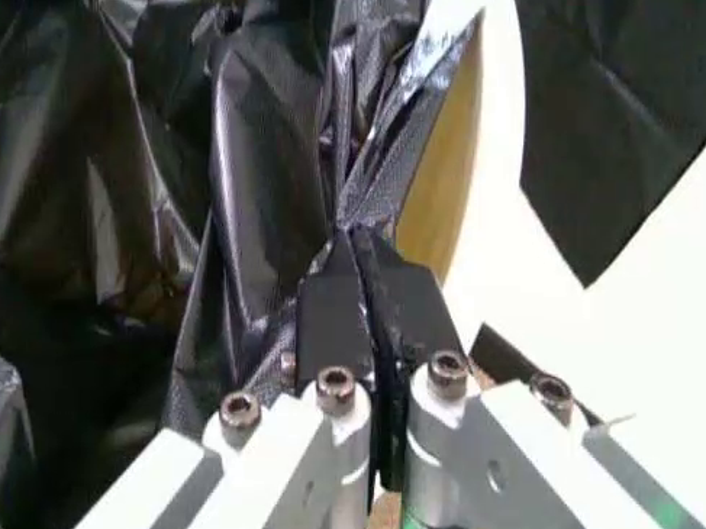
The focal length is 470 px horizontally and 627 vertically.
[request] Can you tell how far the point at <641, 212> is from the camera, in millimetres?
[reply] about 365 mm
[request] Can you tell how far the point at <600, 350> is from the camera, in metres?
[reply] about 0.516 m
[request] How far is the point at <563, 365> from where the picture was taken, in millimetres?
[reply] about 554 mm
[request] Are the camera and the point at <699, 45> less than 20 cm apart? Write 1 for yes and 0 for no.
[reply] 0
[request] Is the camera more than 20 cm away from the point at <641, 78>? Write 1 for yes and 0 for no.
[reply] 1
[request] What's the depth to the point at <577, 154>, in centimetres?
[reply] about 39.7 cm
